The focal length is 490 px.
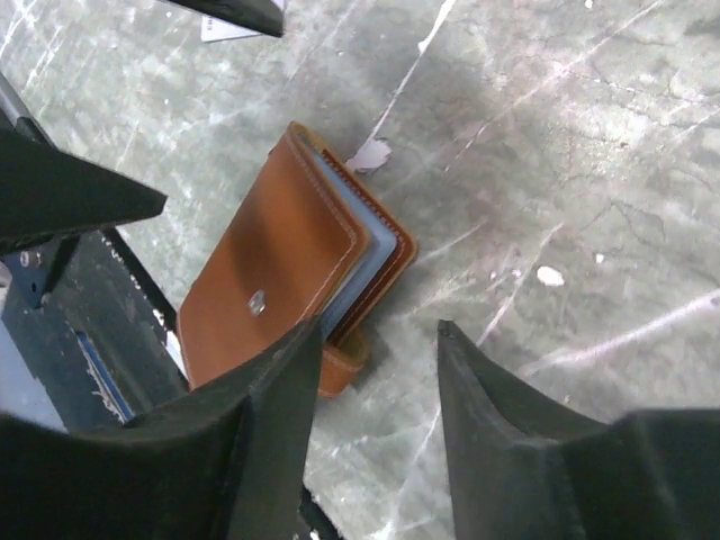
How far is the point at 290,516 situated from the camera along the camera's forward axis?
10.5 cm

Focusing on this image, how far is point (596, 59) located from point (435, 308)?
3.67 inches

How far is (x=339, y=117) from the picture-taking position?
194 mm

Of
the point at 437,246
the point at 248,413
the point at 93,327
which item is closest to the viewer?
the point at 248,413

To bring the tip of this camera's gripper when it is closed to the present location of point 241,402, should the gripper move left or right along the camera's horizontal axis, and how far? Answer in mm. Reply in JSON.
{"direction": "left", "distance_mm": 25}

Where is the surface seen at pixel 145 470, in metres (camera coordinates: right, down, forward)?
(-0.020, 0.019, 0.048)

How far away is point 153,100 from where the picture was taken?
26.7 centimetres

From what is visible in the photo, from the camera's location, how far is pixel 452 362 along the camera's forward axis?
0.103 metres

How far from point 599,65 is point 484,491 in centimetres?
12.9

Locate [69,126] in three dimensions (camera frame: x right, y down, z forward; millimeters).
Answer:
(-184, -91, 321)

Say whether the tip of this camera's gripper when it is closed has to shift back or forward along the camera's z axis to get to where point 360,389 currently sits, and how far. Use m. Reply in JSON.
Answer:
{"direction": "forward", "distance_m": 0.042}

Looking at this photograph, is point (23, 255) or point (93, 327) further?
point (23, 255)

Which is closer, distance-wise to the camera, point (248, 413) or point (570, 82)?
point (248, 413)

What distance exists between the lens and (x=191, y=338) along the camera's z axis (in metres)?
0.210

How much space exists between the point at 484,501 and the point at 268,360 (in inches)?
2.26

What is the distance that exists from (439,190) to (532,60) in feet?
0.166

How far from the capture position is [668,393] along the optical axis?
12.9 cm

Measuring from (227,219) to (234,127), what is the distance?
0.140ft

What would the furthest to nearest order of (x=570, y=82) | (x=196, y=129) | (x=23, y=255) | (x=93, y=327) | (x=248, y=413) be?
(x=23, y=255) → (x=93, y=327) → (x=196, y=129) → (x=570, y=82) → (x=248, y=413)

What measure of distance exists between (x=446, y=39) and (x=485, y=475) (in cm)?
15.0

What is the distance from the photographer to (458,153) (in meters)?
0.165

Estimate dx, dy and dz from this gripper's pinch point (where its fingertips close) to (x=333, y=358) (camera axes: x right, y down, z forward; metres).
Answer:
(-0.014, 0.013, 0.022)

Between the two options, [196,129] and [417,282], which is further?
[196,129]

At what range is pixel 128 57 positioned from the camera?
0.920ft

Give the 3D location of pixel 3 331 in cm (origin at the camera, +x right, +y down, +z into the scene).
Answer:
(-25.9, 4.5, 37.2)

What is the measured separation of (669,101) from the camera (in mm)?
127

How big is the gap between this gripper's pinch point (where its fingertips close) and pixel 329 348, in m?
0.028
